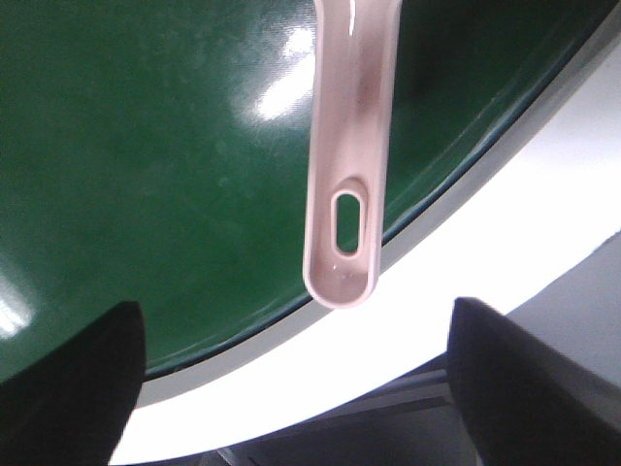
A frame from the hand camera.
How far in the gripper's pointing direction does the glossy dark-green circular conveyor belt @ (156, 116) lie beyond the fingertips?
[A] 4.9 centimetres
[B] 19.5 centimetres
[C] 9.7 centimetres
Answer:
B
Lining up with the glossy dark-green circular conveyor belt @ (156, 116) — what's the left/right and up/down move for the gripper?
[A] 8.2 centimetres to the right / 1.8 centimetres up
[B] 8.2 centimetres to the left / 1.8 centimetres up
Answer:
B
